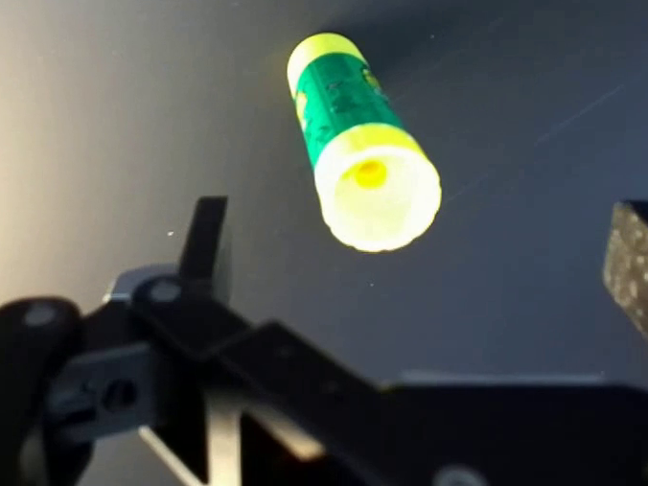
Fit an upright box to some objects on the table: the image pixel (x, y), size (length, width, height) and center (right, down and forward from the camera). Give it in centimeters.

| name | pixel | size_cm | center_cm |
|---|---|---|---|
| green yellow glue stick | [377, 188] | [3.1, 3.0, 11.6] | [0.7, -4.2, 23.1] |

